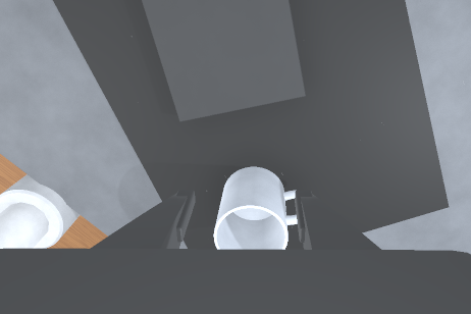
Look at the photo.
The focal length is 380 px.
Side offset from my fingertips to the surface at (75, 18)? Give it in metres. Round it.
0.19 metres to the left or so.
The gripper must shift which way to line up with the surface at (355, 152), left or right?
For the surface at (355, 152), it's right.
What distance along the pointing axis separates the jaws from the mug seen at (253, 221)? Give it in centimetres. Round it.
Close to 26 centimetres.
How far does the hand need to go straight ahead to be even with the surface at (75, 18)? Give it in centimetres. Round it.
Around 27 centimetres forward.
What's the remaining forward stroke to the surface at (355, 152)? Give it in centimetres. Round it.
Looks like 27 centimetres.
